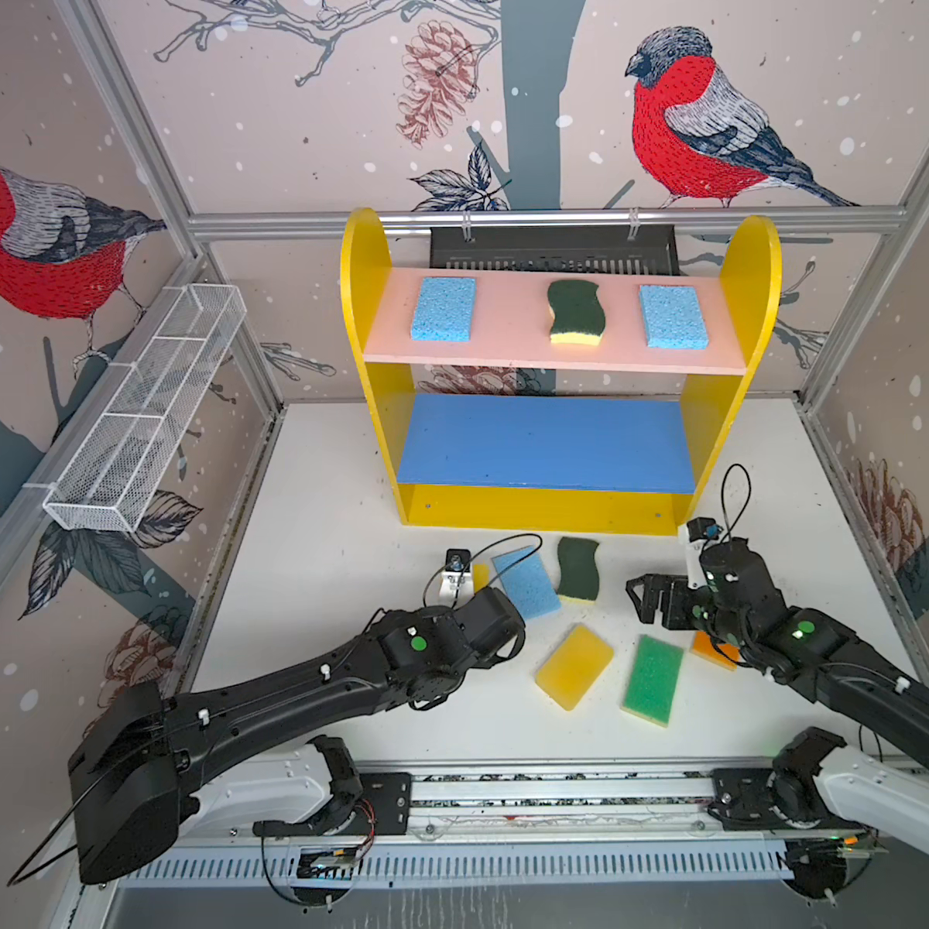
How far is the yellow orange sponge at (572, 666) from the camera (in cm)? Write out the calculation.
Actual size ≈ 8.5 cm
Edges: (549, 650), (596, 683)
Size in pixels = √((596 - 549)² + (683 - 650)²) = 57 px
Focal length ≈ 560 px
Depth = focal length × actual size / size in pixels = 560 × 8.5 / 57 = 83.5 cm
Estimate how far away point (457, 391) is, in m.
1.259
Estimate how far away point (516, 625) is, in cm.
61.3
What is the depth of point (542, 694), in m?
0.840
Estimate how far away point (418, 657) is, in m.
0.546
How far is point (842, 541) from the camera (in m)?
1.020
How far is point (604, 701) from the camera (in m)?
0.834
